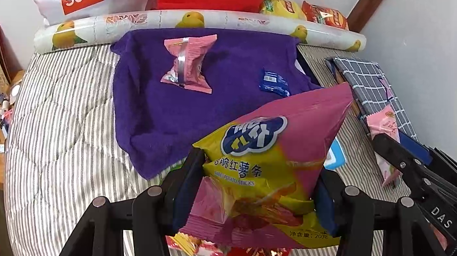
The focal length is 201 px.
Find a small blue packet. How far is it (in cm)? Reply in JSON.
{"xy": [273, 82], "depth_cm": 34.7}
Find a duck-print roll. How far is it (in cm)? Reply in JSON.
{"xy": [197, 22], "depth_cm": 32.9}
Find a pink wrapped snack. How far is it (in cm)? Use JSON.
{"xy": [187, 64], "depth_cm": 26.2}
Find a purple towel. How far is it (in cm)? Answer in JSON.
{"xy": [197, 99], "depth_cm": 29.3}
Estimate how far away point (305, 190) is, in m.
0.09
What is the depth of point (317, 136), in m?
0.08
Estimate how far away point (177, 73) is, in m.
0.27
